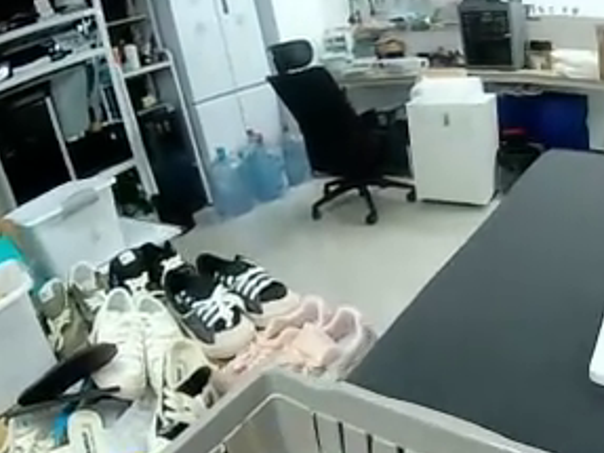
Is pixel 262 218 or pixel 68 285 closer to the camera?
pixel 68 285

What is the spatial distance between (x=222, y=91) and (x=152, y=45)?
2.179 ft

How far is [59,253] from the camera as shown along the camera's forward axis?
1115mm

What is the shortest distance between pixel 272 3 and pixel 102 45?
1477mm

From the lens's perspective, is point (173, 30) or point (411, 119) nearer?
point (411, 119)

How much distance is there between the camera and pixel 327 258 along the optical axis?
2250mm

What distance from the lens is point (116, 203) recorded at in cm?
294.6

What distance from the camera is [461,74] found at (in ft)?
8.257

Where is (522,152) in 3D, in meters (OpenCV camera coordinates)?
(1.422, -0.524, 2.622)

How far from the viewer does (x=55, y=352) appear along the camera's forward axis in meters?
0.879

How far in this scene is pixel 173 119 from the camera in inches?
123.28

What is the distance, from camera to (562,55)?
224.6cm

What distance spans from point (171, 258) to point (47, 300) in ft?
1.110

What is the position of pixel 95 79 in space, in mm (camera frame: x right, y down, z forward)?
(-1514, -1154, 2954)

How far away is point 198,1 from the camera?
303.6 centimetres

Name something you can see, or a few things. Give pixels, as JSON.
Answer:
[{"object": "grey slotted box", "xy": [438, 451]}]

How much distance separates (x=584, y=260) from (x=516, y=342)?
0.586 ft

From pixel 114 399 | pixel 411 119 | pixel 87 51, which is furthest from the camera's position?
pixel 87 51
